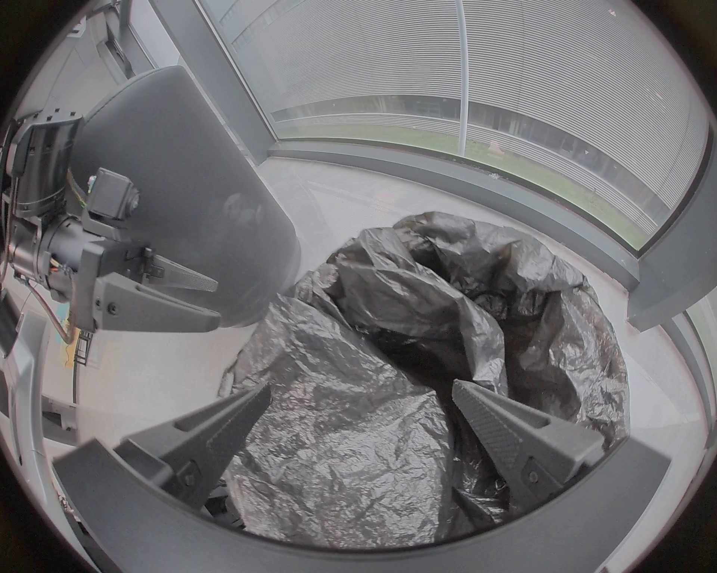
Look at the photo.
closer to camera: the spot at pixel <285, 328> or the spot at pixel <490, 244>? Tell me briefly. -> The nearer one is the spot at pixel <490, 244>.
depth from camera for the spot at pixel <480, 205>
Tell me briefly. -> Close to 39.2 cm.
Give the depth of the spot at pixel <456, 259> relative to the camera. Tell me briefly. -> Somewhere near 9.0 cm.
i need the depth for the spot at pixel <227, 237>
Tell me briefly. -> About 24.0 cm from the camera.
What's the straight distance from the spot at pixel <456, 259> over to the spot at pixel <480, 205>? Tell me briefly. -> That's roughly 42.6 cm.
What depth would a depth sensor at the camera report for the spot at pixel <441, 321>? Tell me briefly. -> About 9.1 cm from the camera.
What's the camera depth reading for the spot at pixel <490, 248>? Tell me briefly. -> Estimated at 8.2 cm.
